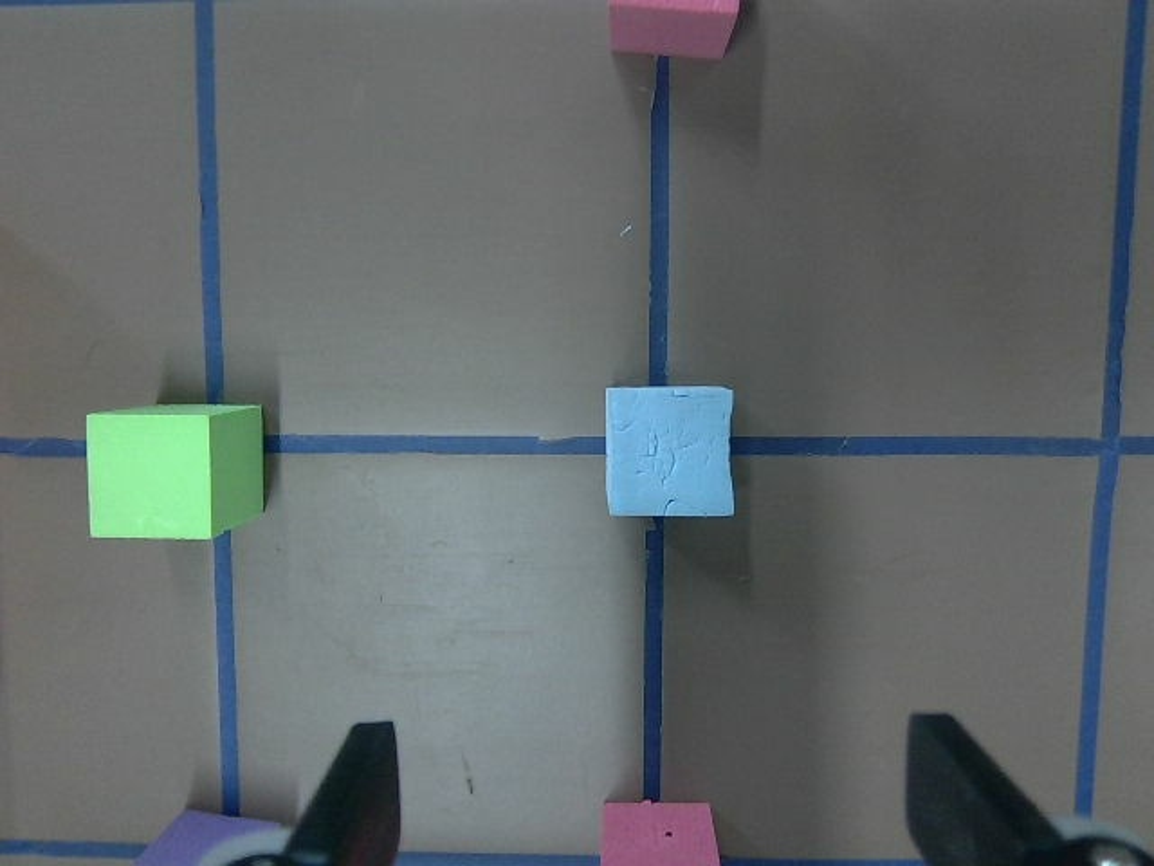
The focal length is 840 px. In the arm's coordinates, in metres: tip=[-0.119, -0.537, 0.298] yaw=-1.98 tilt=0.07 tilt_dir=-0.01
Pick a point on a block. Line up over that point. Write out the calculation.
Block: pixel (174, 469)
Going straight down, the gripper lands at: (623, 512)
Offset right in the picture ≈ -0.216 m
Offset up in the picture ≈ 0.031 m
Picture right, in the arm's axes = (cos(yaw), sin(yaw)) = (cos(-1.98), sin(-1.98)) = (-0.398, -0.917)
Picture up, in the arm's axes = (-sin(yaw), cos(yaw)) = (0.917, -0.398)
Move = offset right × picture right + offset up × picture up = -0.216 × (-0.398, -0.917) + 0.031 × (0.917, -0.398) = (0.114, 0.186) m
Target = tip + move = (-0.119, -0.537) + (0.114, 0.186) = (-0.005, -0.351) m
Distance to move = √(0.114² + 0.186²) = 0.218 m
Lined up to begin with (within 0.02 m)? 0.218 ≥ 0.02, so no
